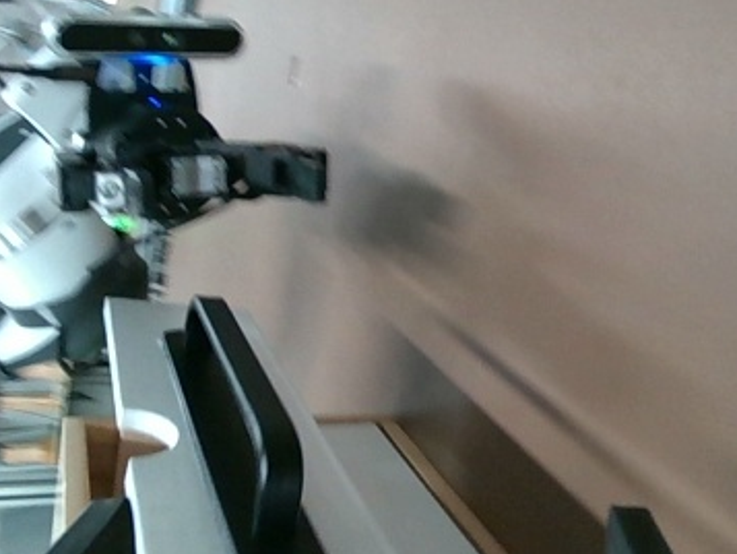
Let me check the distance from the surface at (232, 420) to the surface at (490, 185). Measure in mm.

222mm

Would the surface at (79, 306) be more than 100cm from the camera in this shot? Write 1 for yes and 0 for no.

0

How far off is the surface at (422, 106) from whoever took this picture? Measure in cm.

53.9cm

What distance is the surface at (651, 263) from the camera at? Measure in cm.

32.0cm

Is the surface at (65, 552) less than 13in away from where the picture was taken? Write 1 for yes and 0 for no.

1

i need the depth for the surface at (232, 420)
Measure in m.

0.291m

